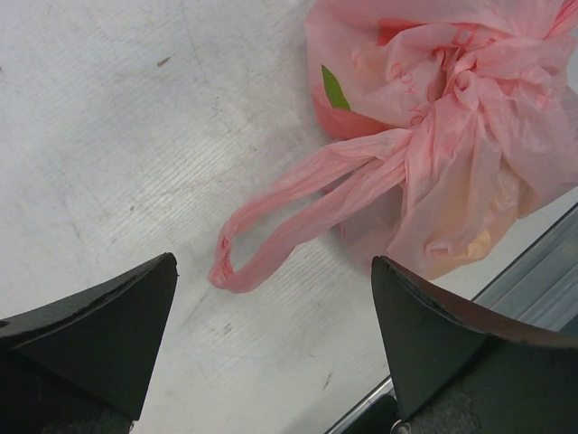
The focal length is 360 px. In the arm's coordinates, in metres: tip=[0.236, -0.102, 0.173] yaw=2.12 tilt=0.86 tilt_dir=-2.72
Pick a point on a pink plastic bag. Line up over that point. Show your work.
Pink plastic bag: pixel (448, 101)
Going straight down, the gripper lands at: (265, 247)
Offset right in the picture ≈ 0.100 m
Offset up in the picture ≈ 0.083 m
Picture right, in the arm's axes = (cos(yaw), sin(yaw)) = (cos(2.12), sin(2.12)) = (-0.522, 0.853)
Picture up, in the arm's axes = (-sin(yaw), cos(yaw)) = (-0.853, -0.522)
Move = offset right × picture right + offset up × picture up = 0.100 × (-0.522, 0.853) + 0.083 × (-0.853, -0.522) = (-0.123, 0.042) m
Goal = tip + move = (0.236, -0.102) + (-0.123, 0.042) = (0.113, -0.060) m
Distance to move = √((-0.123)² + 0.042²) = 0.130 m
Lined up before moving (within 0.02 m)? 0.130 ≥ 0.02, so no
